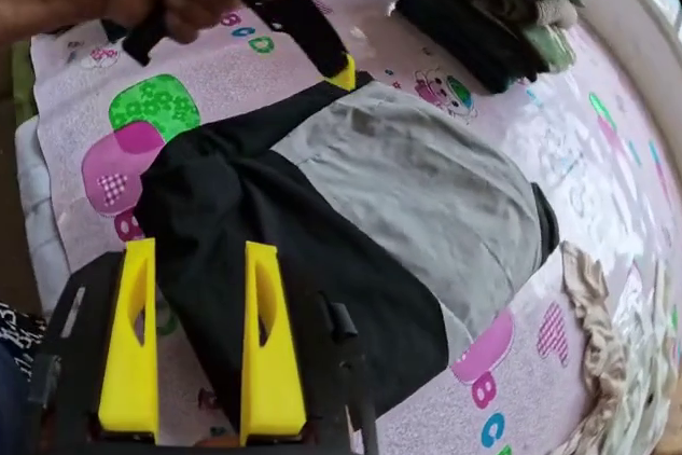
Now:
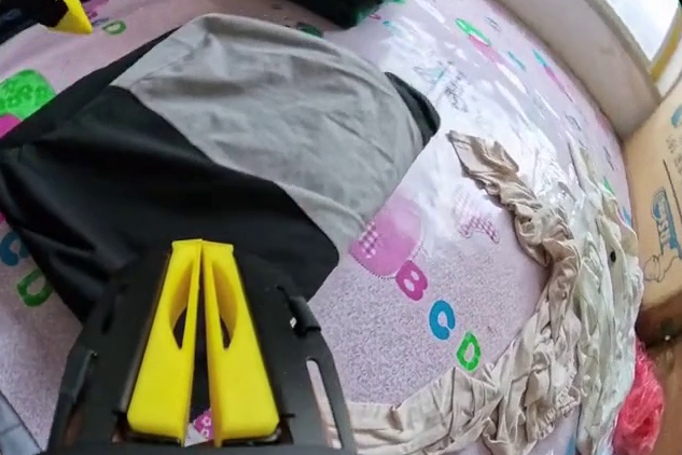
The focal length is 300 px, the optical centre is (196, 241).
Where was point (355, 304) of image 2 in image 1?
[432, 401]
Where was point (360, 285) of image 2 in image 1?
[442, 385]
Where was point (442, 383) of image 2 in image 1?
out of view
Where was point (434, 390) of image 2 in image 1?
out of view
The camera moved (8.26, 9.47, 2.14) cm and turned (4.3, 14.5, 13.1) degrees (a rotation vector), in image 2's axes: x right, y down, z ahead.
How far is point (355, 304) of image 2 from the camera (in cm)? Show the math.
Same point in image 1: (432, 401)
Lens distortion: too large to triangulate
Depth by eye ≈ 34.2 cm
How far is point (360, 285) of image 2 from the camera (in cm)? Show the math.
Same point in image 1: (442, 385)
Lens distortion: too large to triangulate
Depth by eye ≈ 35.0 cm
